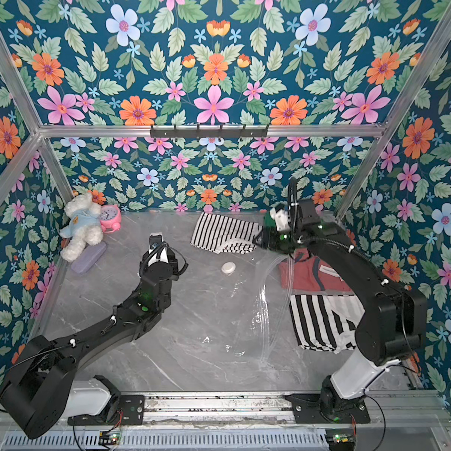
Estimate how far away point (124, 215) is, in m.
1.243
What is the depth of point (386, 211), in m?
0.979
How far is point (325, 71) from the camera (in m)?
0.815
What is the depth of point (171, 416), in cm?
74.3
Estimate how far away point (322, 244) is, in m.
0.610
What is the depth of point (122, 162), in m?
1.064
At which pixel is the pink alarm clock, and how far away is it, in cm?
(110, 214), 118.6 cm
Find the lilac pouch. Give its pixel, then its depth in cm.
(91, 252), 105.2 cm
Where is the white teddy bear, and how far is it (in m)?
(84, 226), 1.078 m
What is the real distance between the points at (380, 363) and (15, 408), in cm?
60.3
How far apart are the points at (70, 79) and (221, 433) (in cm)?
109.0
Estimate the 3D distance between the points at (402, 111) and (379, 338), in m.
0.792
